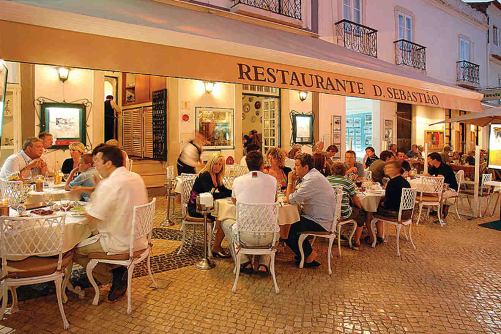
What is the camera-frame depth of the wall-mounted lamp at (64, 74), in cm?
737.9
